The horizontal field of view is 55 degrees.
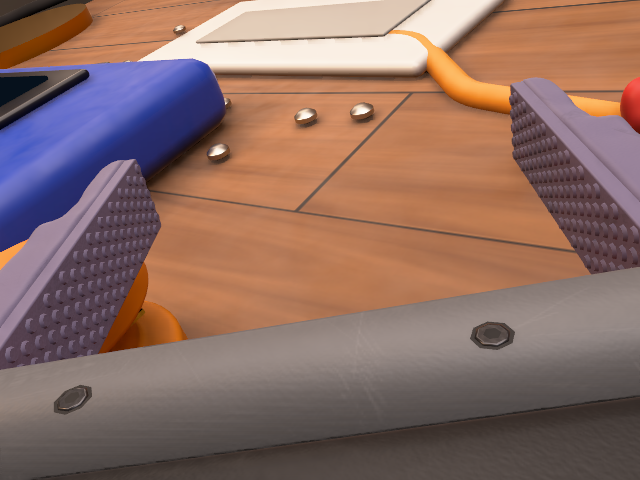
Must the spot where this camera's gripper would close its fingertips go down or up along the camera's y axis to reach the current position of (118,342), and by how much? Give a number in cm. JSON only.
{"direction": "down", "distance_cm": 6.3}

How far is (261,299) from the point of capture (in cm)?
28.0

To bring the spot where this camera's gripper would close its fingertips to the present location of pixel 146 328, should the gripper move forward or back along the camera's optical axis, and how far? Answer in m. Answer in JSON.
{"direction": "forward", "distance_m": 0.067}

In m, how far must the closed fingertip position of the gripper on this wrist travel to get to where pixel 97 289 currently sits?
0.076

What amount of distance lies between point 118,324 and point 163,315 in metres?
0.053

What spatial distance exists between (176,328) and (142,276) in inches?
1.39

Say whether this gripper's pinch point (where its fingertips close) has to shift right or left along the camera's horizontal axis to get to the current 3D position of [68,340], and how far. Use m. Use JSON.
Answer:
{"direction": "left", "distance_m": 0.055}

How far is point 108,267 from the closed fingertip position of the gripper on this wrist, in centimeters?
7.0

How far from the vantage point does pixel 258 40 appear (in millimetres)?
577

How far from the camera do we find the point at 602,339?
0.211ft

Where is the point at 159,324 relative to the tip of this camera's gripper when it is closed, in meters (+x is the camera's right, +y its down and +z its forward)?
(-0.068, 0.060, 0.069)

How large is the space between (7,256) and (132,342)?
6.7cm

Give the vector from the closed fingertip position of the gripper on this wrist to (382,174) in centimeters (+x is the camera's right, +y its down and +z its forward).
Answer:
(3.3, -1.2, 15.5)

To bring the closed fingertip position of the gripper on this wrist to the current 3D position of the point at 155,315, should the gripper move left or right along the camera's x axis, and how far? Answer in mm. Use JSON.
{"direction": "left", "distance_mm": 71}

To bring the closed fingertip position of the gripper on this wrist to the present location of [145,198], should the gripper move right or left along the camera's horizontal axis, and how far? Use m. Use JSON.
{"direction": "left", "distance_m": 0.055}

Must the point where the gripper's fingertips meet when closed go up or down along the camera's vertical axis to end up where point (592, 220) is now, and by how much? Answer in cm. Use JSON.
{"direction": "down", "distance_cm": 2.1}

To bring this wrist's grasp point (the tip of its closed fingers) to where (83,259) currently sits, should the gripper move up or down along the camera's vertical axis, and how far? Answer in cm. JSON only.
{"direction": "down", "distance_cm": 2.9}

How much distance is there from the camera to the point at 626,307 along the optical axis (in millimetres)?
68

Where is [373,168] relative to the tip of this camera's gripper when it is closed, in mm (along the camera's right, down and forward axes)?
(29, -16, 163)

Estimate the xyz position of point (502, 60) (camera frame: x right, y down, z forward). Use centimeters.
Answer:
(12.4, -12.2, 41.6)
